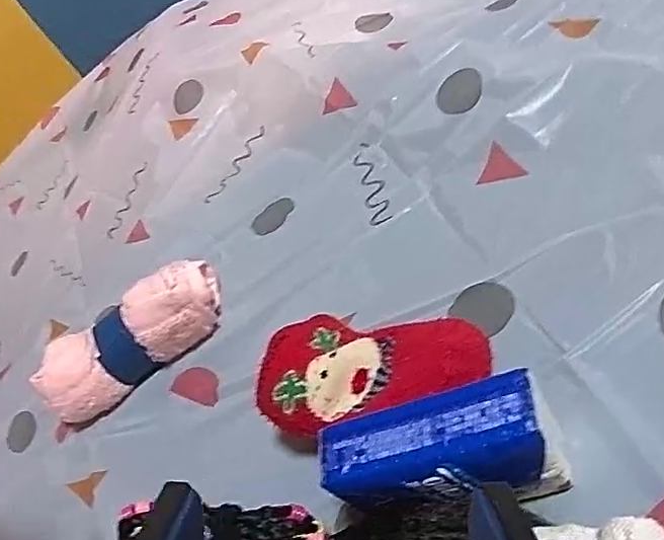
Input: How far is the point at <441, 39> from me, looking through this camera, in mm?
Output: Close to 381 millimetres.
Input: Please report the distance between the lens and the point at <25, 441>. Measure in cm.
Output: About 38.5 centimetres.
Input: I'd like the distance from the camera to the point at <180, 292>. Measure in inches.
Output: Close to 12.9 inches.
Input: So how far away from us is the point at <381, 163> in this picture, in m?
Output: It's roughly 0.360 metres from the lens.
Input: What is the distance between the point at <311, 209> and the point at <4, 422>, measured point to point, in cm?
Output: Looks like 28.1 centimetres.
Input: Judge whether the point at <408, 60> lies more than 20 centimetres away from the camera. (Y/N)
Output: Y.
